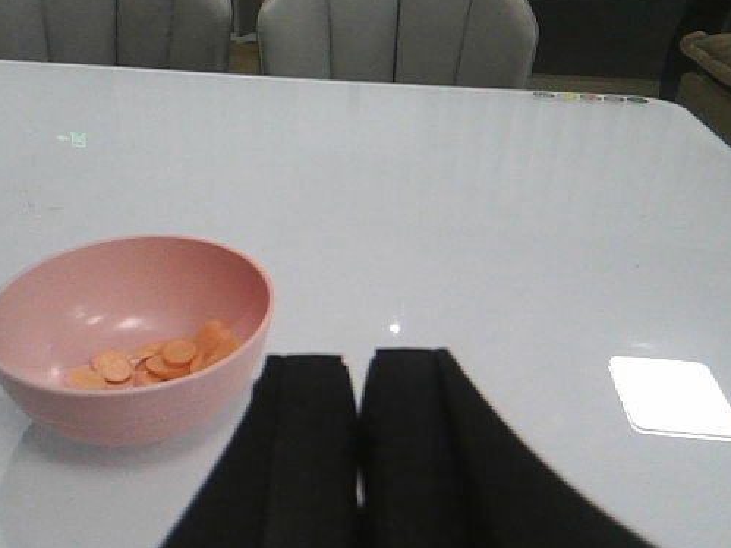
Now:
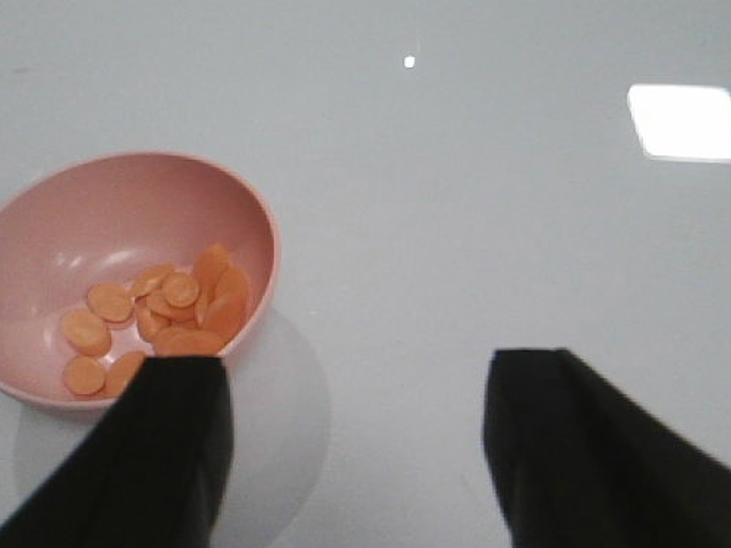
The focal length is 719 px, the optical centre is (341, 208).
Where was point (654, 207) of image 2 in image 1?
[607, 330]
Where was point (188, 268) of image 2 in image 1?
[187, 338]
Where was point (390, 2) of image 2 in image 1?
[377, 181]
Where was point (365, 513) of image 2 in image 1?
hidden
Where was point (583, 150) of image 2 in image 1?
[544, 287]
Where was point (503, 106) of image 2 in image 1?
[473, 254]
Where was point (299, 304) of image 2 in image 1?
hidden
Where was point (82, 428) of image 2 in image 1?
[70, 465]
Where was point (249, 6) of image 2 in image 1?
[257, 177]
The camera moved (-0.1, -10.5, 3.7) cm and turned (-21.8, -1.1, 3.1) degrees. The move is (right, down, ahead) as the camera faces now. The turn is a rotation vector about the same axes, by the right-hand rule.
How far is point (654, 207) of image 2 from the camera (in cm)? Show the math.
In image 1: (607, 330)
Lens distortion: small
Corrected for the turn = (607, 330) rotated by (21.8, 1.1, -3.1) degrees = (625, 37)
Disparity in y = 37 - 207 = -170 px
Pixels from centre = 37 - 208 = -171 px
Depth = (focal length · move down - pixels from centre · move ahead) / disparity = (719 · (-10.5) - (-171) · 3.7) / (-170) = (-7549.5 - (-632.7)) / (-170) = -6916.8 / (-170) = 40.7 cm
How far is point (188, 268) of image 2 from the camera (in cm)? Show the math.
In image 1: (187, 338)
Lens distortion: small
Corrected for the turn = (187, 338) rotated by (21.8, 1.1, -3.1) degrees = (201, 69)
Disparity in y = 69 - 268 = -199 px
Pixels from centre = 69 - 208 = -139 px
Depth = (focal length · move down - pixels from centre · move ahead) / disparity = (719 · (-10.5) - (-139) · 3.7) / (-199) = (-7549.5 - (-514.3)) / (-199) = -7035.2 / (-199) = 35.4 cm
